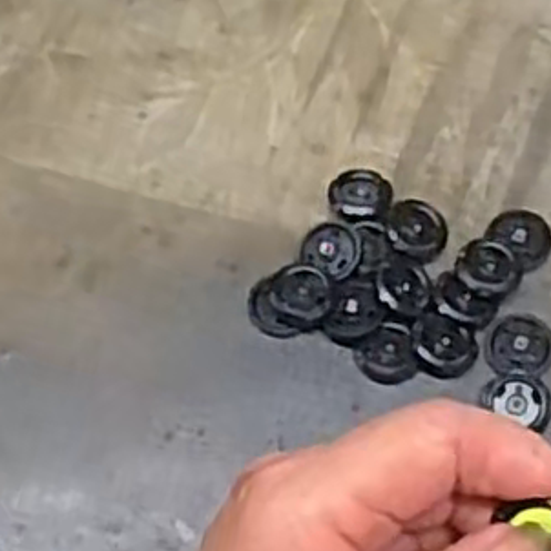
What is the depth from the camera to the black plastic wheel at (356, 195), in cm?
35.4
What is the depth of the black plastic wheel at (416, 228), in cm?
34.9
